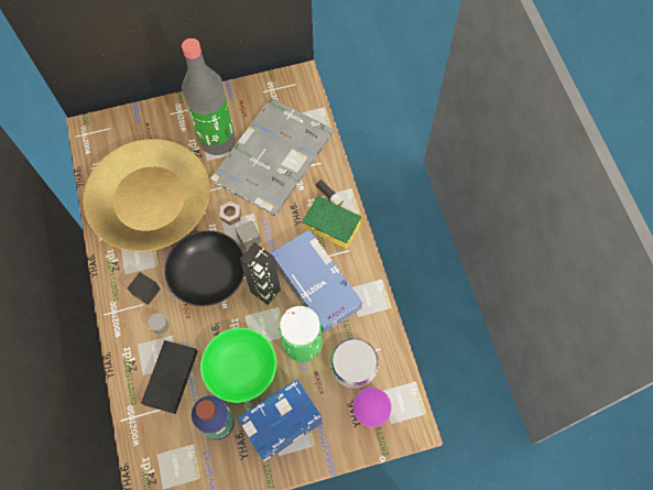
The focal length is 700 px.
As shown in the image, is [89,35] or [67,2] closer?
[67,2]

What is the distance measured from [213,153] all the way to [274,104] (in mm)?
171

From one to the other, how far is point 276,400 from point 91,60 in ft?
2.59

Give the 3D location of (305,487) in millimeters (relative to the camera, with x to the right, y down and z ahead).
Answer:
(-54, 620, 1792)

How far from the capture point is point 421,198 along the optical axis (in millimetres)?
2117

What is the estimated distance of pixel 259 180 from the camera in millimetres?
1418

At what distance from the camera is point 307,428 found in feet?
3.91

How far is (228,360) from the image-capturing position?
1.28 metres

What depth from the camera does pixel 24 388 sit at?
123.2 centimetres

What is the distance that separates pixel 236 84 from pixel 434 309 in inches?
33.83

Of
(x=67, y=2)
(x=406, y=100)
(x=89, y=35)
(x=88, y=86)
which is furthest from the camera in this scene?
(x=406, y=100)

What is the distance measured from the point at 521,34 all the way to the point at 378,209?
0.89m

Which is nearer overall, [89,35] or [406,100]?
[89,35]

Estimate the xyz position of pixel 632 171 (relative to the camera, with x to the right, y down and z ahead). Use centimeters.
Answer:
(93.4, -22.5, 214.7)

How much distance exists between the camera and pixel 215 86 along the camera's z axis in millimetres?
1280

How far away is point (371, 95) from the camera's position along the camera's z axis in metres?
2.27

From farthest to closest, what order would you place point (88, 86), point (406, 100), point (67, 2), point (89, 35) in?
point (406, 100), point (88, 86), point (89, 35), point (67, 2)

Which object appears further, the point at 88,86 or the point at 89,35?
the point at 88,86

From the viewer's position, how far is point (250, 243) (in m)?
1.35

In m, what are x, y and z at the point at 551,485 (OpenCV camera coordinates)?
(0.572, 0.612, 1.789)

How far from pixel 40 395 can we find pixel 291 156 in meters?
0.67

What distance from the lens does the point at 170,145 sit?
56.74 inches

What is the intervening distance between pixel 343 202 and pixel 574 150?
44.5 cm
